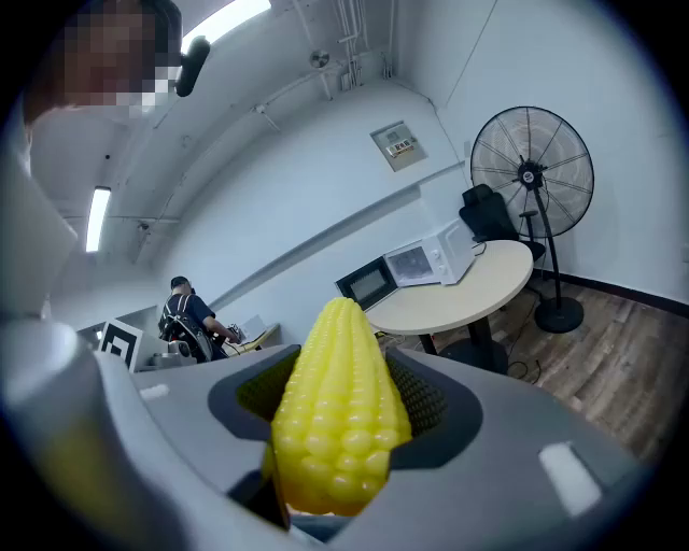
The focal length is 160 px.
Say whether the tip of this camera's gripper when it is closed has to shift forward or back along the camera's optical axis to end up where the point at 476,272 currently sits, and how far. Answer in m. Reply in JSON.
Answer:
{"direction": "forward", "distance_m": 0.547}

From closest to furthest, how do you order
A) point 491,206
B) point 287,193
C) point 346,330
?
1. point 346,330
2. point 491,206
3. point 287,193

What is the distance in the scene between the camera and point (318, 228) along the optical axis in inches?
69.11

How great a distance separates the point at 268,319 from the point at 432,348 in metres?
2.064

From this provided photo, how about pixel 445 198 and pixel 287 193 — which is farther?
pixel 287 193

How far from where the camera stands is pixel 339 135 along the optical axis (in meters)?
1.561

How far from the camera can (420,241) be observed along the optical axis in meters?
0.756

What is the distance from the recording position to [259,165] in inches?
68.26

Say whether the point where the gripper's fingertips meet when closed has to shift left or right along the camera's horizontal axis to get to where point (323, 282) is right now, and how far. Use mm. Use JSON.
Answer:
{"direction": "left", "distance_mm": 261}

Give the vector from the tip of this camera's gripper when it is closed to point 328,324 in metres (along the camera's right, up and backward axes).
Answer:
(-0.005, 0.013, -0.012)

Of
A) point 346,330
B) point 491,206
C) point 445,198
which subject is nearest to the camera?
point 346,330

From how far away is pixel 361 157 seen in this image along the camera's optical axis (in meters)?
1.578

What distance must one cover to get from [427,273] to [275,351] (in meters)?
0.932

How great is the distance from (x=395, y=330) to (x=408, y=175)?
1629 millimetres

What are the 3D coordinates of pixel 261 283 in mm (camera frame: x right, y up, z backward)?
(-1159, -181, -2091)

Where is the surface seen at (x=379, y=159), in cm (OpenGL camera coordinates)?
(37.0, 120.5, -155.6)

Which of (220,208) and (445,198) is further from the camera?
(220,208)

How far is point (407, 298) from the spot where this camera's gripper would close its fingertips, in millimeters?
815

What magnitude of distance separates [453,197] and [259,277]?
2595 millimetres

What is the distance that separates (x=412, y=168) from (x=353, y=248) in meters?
1.111

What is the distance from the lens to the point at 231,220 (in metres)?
1.890

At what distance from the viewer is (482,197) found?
1.315m

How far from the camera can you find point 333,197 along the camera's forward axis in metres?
1.684

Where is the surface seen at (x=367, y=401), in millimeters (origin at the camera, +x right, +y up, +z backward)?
(11, -65, -67)

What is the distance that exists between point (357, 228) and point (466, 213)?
3.956 feet

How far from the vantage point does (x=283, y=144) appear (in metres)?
1.657
